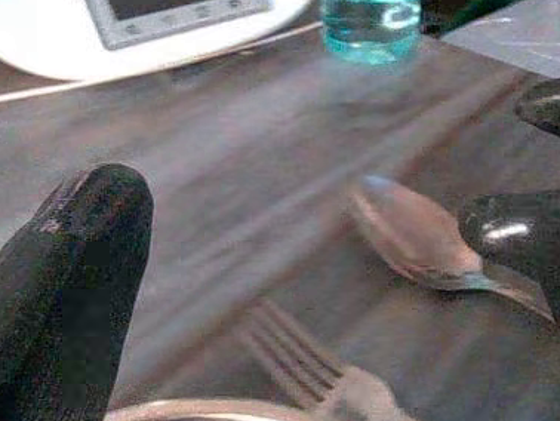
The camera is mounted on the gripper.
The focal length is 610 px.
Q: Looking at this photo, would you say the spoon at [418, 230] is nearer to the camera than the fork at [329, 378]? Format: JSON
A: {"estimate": false}
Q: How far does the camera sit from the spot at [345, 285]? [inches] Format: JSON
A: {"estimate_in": 9.9}
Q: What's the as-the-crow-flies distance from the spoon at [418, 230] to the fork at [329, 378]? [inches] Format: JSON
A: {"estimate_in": 3.3}
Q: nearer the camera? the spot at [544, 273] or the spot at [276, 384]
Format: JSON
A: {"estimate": "spot at [544, 273]"}
